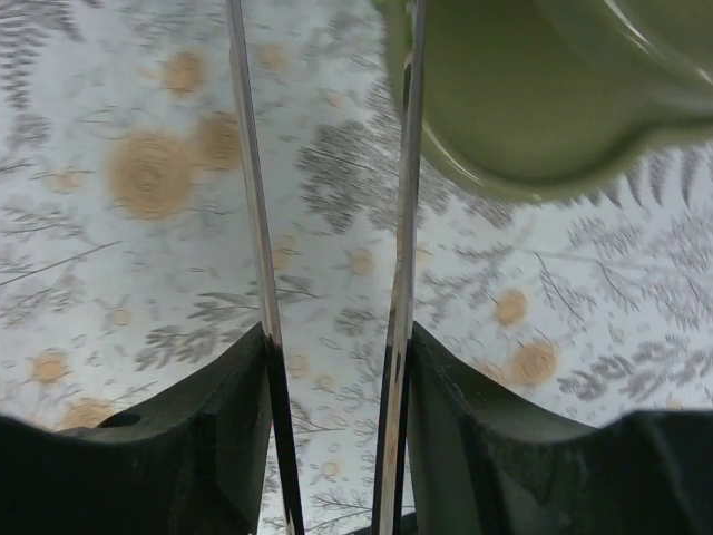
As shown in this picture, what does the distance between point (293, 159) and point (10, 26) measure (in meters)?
0.151

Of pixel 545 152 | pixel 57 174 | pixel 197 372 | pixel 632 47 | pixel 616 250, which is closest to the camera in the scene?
pixel 197 372

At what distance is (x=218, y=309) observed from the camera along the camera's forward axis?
262 mm

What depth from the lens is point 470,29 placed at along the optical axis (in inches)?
9.83

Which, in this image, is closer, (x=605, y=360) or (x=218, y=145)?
(x=218, y=145)

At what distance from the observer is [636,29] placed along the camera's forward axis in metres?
0.121

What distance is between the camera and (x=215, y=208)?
255 millimetres

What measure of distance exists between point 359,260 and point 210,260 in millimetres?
81

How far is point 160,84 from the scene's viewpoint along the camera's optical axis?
243 millimetres

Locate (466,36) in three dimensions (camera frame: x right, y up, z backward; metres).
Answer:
(0.056, 0.119, -0.250)

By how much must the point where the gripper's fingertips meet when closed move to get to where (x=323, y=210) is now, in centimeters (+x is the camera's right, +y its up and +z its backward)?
(-1.2, 5.1, -11.4)

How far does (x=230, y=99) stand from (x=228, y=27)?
0.117ft

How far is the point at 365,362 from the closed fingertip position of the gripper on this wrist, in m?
0.134

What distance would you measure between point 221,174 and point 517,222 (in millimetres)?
167

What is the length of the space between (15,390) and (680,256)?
391 mm

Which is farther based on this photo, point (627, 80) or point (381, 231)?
point (381, 231)

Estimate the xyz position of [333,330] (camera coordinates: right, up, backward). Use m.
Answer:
(-0.013, -0.036, -0.273)

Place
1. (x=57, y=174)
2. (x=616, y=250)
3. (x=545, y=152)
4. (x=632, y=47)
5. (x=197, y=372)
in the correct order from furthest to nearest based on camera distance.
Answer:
(x=616, y=250) → (x=545, y=152) → (x=57, y=174) → (x=632, y=47) → (x=197, y=372)

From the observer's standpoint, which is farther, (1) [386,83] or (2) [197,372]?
(1) [386,83]

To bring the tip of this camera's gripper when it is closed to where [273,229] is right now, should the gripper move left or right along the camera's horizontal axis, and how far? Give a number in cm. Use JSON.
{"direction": "left", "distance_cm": 4.0}

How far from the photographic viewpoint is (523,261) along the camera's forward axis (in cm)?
28.3

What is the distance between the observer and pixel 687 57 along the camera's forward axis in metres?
0.125

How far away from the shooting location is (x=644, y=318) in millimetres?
299

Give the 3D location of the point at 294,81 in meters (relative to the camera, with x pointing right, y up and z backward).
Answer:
(-0.033, 0.097, -0.252)

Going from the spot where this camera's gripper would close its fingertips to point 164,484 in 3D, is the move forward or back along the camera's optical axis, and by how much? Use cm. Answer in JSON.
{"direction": "back", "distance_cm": 9.6}

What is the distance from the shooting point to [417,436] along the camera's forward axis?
0.108 metres

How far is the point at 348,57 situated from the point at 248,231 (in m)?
0.106
